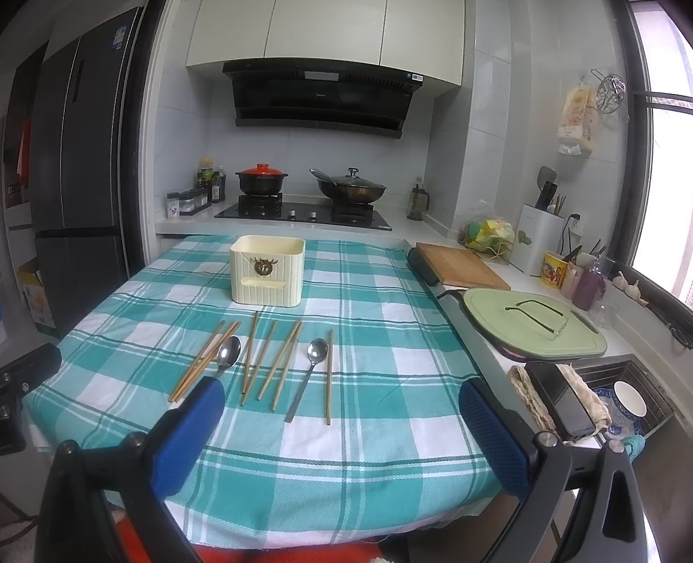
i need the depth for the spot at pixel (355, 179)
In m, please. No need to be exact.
1.2 m

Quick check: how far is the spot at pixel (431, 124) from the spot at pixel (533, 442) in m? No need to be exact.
1.7 m

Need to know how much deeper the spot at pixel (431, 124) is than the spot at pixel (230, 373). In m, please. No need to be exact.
1.0 m

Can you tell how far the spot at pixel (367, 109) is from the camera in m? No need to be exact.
1.2 m

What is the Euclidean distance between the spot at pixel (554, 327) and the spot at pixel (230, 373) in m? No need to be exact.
0.6 m

